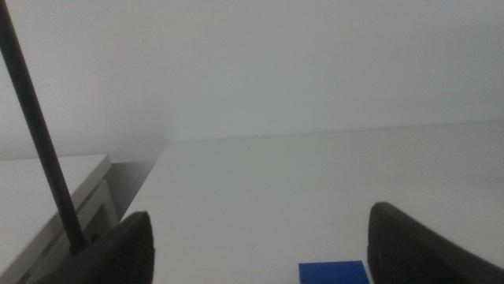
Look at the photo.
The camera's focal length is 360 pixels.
Using the camera on the wrist, should the hand be nudged up or down to point right at the dark rod at x=9, y=43? Tell me briefly.
Shift up, then it points at the dark rod at x=9, y=43.
Which way is the dark rod at x=9, y=43 from the gripper, left or right? Tell me briefly.
Left, as far as I can tell.
By how much should the gripper move forward to bring its tips level with the dark rod at x=9, y=43? Tell me briefly.
Approximately 272 mm.
